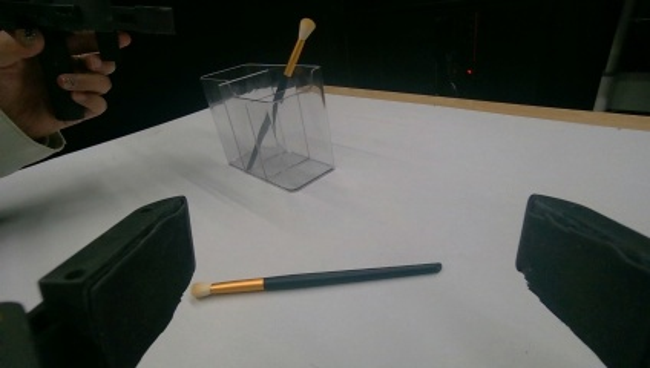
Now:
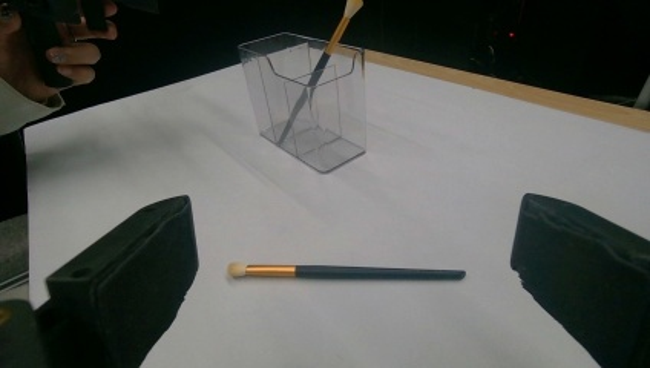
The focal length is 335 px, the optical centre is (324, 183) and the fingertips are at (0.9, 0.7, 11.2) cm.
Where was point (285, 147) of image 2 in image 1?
[254, 172]
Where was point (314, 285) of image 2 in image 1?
[284, 296]
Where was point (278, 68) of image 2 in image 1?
[240, 93]
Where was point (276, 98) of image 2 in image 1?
[241, 123]
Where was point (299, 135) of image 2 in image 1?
[267, 161]
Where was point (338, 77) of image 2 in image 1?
[298, 93]
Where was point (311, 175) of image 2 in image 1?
[281, 194]
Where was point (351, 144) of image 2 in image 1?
[320, 164]
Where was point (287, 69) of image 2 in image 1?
[250, 94]
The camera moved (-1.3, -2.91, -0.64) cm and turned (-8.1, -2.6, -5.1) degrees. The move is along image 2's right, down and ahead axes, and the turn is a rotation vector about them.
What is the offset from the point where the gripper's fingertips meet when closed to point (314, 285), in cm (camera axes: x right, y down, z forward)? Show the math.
Match in image 1: (284, 296)
Lens distortion: small
Without the rotation = (284, 296) rotated by (8.1, 2.6, 5.1) degrees = (293, 242)
Disparity in y = 242 - 285 = -43 px
Pixels from centre = 242 - 183 = 59 px
Depth = (focal length * move down - pixels from centre * move ahead) / disparity = (335 * (-2.91) - 59 * (-0.64)) / (-43) = (-974.85 - (-37.76)) / (-43) = -937.09 / (-43) = 21.8 cm
Right of the camera = (x - centre x) * depth / focal length = (314 - 324) * 21.8 / 335 = -0.7 cm
Down from the camera = (y - centre y) * depth / focal length = (285 - 183) * 21.8 / 335 = 6.6 cm
From the fingertips = (right, down, depth) - fingertips = (-0.7, 6.6, 21.8) - (0.9, 0.7, 11.2) = (-1.6, 5.9, 10.6) cm
Is that point where the fingertips would close? no
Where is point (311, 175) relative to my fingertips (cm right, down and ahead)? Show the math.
Match in image 1: (281, 194)
Lens distortion: small
Without the rotation = (281, 194) rotated by (8.1, 2.6, 5.1) degrees = (297, 143)
Disparity in y = 143 - 175 = -32 px
Pixels from centre = 143 - 183 = -40 px
Depth = (focal length * move down - pixels from centre * move ahead) / disparity = (335 * (-2.91) - (-40) * (-0.64)) / (-32) = (-974.85 - 25.6) / (-32) = -1000.45 / (-32) = 31.3 cm
Right of the camera = (x - centre x) * depth / focal length = (311 - 324) * 31.3 / 335 = -1.2 cm
Down from the camera = (y - centre y) * depth / focal length = (175 - 183) * 31.3 / 335 = -0.7 cm
From the fingertips = (right, down, depth) - fingertips = (-1.2, -0.7, 31.3) - (0.9, 0.7, 11.2) = (-2.1, -1.4, 20.1) cm
Is that point where the fingertips would close? no
